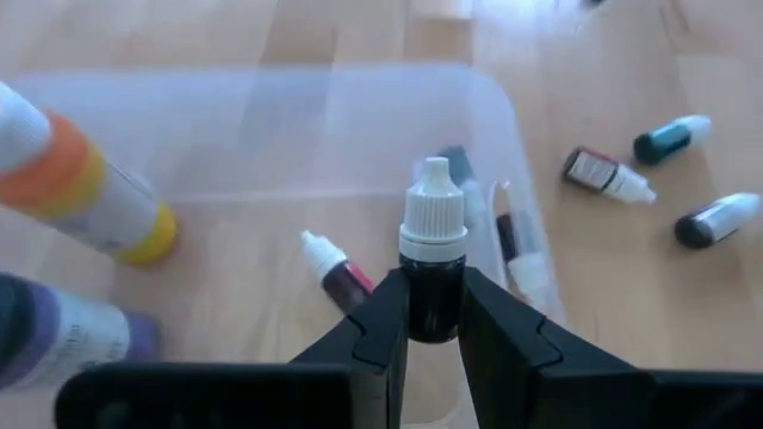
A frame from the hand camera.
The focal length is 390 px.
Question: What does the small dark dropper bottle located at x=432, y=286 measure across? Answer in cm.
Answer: 1.6

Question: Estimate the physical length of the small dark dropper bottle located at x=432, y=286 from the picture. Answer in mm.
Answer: 46

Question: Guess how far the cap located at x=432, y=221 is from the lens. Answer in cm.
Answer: 9.3

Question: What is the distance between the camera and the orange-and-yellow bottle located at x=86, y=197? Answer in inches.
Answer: 5.6

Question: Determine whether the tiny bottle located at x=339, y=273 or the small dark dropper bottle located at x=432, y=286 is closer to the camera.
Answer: small dark dropper bottle

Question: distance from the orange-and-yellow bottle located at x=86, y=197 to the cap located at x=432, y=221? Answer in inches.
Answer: 5.2

